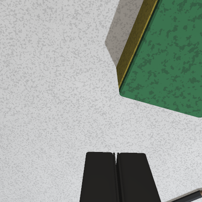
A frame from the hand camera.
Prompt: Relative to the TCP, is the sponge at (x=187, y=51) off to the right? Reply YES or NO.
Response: YES

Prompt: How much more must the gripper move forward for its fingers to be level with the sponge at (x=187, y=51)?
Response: 7.3 centimetres

